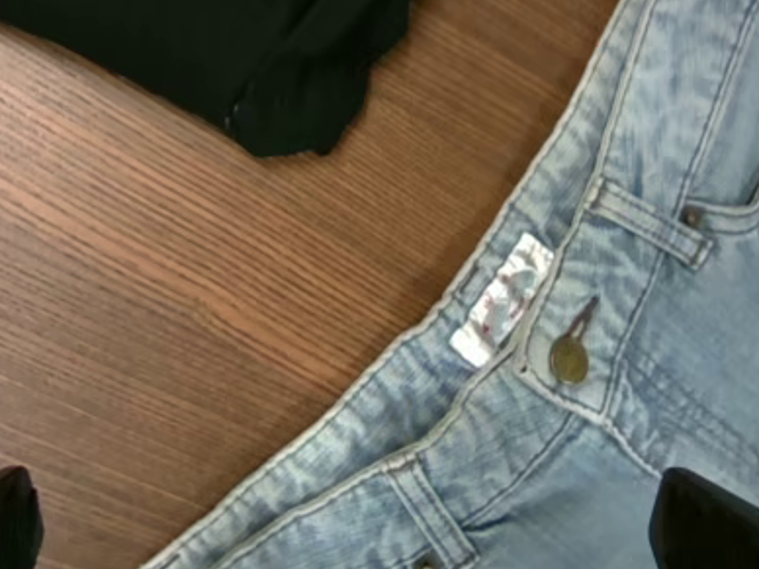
In your own frame, how far and which ways do you need to move to touch the black garment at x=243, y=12?
left: 2.9 cm; up: 6.0 cm; forward: 12.1 cm
How far left or right of the fingertips is the denim?
right: 15.8 cm
Along the gripper's forward direction, how far do the fingertips have left to the denim?
17.1 cm
